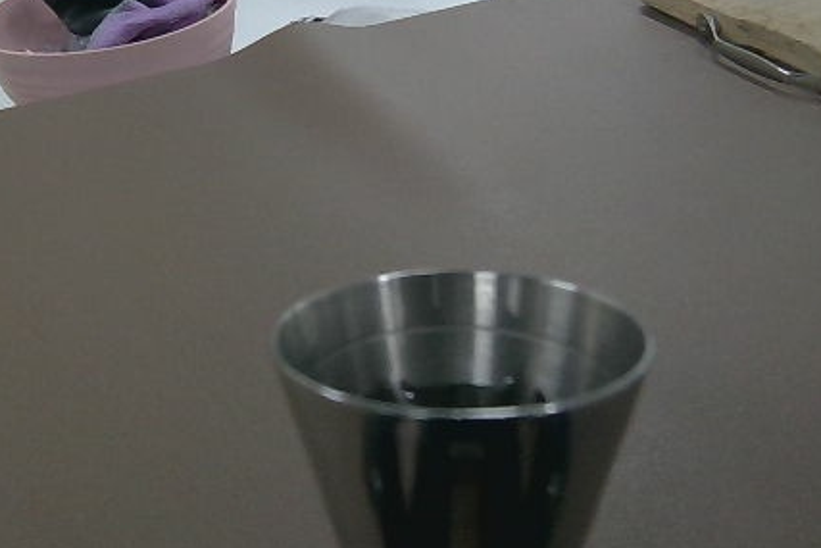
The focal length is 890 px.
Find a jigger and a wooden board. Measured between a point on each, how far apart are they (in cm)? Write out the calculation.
Jigger: at (510, 458), depth ≈ 14.1 cm
Wooden board: at (785, 2), depth ≈ 51.7 cm
Offset in the image plane ≈ 25.4 cm
Depth offset = 51.7 - 14.1 = 37.6 cm
Straight-line distance = √(offset in the image plane² + depth offset²) = √(25.4² + 37.6²) = 45.4 cm
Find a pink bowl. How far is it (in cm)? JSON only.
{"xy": [20, 35], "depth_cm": 70.6}
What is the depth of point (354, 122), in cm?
46.3
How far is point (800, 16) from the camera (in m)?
0.498
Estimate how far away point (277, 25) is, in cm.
89.3
